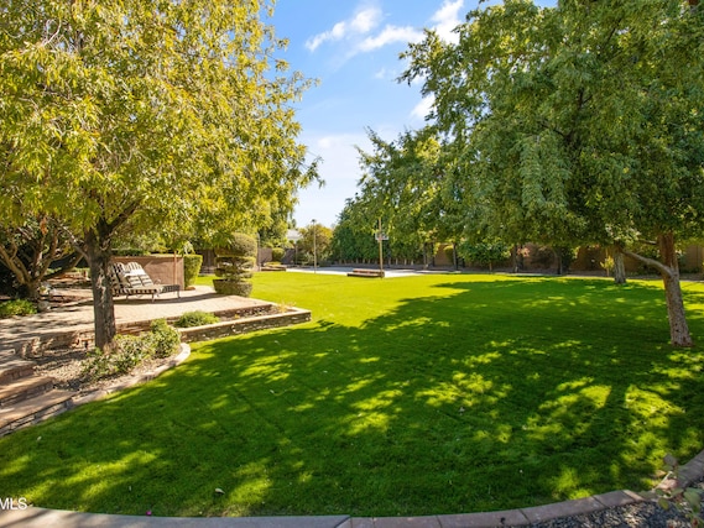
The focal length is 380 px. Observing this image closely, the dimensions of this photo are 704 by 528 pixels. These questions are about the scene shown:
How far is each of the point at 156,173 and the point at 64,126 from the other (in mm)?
972

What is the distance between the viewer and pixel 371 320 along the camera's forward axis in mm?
9307

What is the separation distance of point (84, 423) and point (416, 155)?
8.43 m

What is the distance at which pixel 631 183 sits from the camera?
516 cm

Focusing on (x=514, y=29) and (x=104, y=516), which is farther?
(x=514, y=29)

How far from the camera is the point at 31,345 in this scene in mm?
6286

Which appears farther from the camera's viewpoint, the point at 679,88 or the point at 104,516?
the point at 679,88

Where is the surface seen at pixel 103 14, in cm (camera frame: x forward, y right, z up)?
(394, -268, 269)

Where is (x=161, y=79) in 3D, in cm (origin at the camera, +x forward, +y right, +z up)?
(444, -229, 221)

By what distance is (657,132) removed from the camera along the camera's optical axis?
531 centimetres

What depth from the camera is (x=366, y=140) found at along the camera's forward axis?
10352 millimetres

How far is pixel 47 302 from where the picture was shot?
1061cm

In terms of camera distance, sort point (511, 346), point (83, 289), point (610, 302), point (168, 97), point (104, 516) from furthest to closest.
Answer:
point (83, 289), point (610, 302), point (511, 346), point (168, 97), point (104, 516)

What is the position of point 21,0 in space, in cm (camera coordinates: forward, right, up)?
(395, -360, 287)

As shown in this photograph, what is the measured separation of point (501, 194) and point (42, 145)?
5.29 meters

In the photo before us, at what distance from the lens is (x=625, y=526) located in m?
2.59

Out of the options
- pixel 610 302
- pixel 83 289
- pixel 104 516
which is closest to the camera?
pixel 104 516

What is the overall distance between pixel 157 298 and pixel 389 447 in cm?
1076

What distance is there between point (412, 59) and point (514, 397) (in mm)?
8652

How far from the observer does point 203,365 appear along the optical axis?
5.93 m

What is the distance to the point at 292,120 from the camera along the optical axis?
295 inches

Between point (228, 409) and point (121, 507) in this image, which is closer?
point (121, 507)

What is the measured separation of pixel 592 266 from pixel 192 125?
25.0 meters
